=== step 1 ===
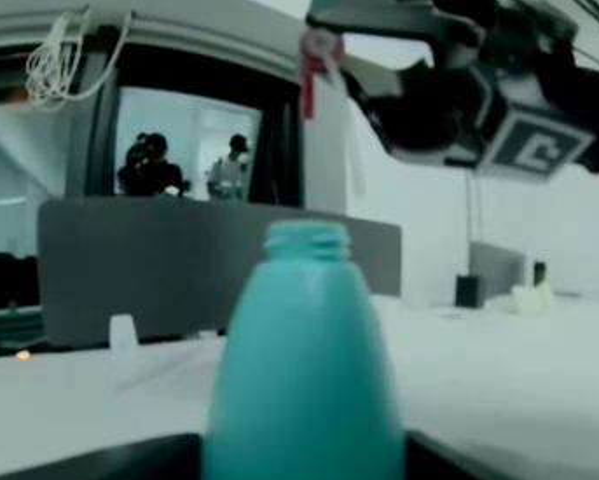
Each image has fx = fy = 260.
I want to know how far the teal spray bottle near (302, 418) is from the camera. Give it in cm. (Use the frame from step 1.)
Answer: 5.1 centimeters.
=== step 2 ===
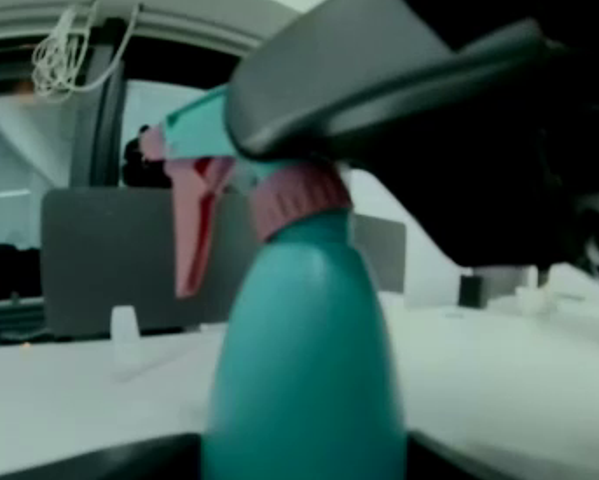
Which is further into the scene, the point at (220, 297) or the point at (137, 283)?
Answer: The point at (220, 297).
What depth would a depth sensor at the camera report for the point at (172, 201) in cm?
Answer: 42.8 centimeters.
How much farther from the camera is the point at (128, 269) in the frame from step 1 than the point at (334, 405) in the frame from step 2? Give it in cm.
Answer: 33.1 centimeters.
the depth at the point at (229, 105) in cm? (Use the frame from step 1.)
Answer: 116.4 centimeters.
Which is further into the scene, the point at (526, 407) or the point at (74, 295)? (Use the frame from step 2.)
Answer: The point at (74, 295).
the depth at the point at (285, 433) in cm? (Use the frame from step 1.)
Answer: 5.0 centimeters.
